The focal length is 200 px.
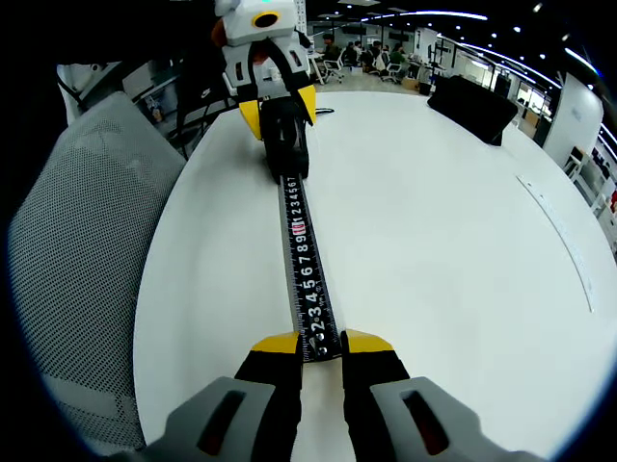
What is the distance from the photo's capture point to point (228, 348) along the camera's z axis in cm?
11.9

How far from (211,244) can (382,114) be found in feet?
1.305

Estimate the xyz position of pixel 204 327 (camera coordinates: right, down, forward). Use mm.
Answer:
(-85, 70, 128)

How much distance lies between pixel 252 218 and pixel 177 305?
10.9cm

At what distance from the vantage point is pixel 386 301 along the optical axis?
13.6cm

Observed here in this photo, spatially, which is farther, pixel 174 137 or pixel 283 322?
pixel 174 137

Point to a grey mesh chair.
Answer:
[82,250]

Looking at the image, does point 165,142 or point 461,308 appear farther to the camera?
point 165,142

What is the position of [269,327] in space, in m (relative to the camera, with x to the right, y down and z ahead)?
(-0.033, 0.063, 0.129)

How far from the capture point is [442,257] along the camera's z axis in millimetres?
154

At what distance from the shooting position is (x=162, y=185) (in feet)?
0.786

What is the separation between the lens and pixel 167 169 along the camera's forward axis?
0.825 feet

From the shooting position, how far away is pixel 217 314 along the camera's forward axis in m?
0.135

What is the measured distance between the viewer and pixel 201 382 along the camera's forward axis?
3.99 inches

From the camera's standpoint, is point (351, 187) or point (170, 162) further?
point (170, 162)

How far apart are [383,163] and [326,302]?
194 mm

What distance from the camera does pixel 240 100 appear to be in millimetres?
174

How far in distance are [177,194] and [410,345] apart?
1.016 ft
